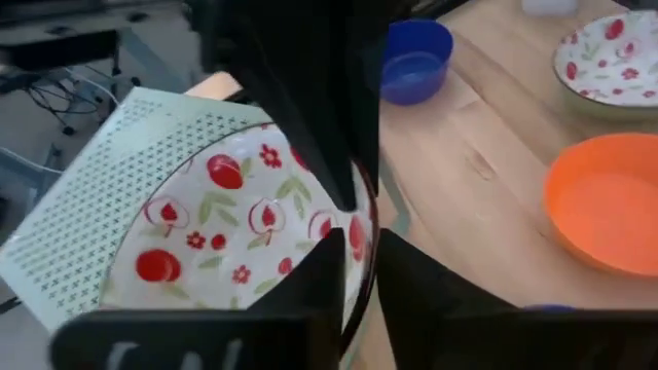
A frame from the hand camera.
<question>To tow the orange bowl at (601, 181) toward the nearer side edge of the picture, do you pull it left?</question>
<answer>no</answer>
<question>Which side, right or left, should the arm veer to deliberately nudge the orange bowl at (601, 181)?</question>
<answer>right</answer>
